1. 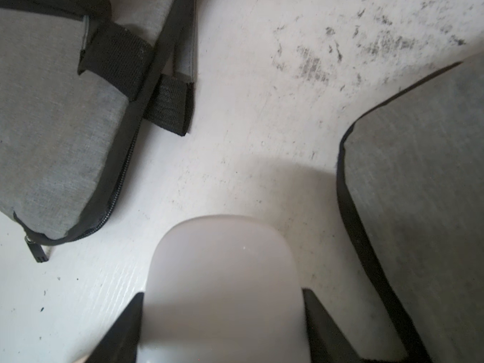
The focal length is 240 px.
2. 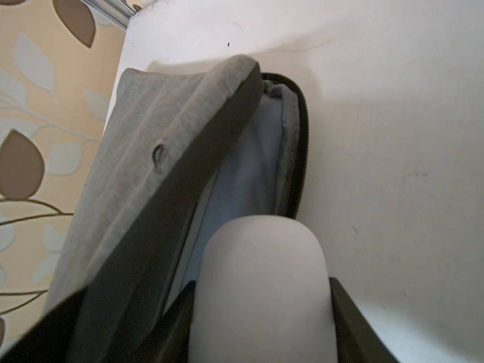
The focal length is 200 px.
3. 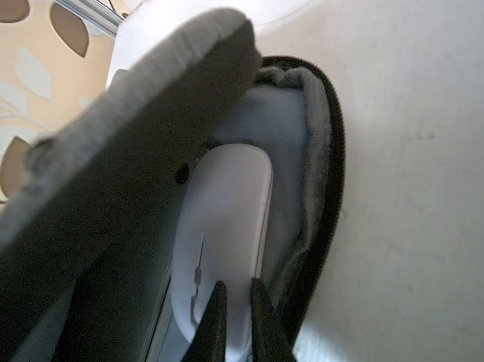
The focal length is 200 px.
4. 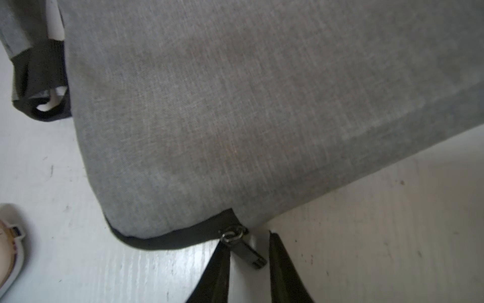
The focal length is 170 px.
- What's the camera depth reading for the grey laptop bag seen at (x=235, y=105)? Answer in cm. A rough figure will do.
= 9
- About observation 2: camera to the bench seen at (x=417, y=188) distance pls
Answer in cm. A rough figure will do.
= 11
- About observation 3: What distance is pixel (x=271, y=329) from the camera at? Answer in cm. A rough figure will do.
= 7
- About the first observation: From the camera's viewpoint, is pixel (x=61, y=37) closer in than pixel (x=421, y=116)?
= No
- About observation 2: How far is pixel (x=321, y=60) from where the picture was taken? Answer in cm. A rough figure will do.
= 16
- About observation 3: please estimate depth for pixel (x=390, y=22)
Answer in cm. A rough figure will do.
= 12
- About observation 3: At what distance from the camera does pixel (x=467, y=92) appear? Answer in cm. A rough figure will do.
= 10
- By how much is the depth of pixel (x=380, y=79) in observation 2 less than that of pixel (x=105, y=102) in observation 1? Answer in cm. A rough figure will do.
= 2
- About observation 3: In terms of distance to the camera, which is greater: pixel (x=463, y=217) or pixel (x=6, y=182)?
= pixel (x=6, y=182)
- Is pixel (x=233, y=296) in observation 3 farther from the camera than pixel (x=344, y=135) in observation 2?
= No
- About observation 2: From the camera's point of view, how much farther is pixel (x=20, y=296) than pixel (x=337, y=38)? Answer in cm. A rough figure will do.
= 23
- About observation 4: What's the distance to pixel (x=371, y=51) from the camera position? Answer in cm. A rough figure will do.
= 8
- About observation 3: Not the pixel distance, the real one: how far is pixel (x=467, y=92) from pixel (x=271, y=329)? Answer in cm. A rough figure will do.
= 12
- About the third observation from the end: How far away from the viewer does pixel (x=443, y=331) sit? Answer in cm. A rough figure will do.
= 10
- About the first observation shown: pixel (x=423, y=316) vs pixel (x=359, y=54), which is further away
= pixel (x=359, y=54)
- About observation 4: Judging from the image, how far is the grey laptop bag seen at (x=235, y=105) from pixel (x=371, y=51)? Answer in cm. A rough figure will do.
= 7
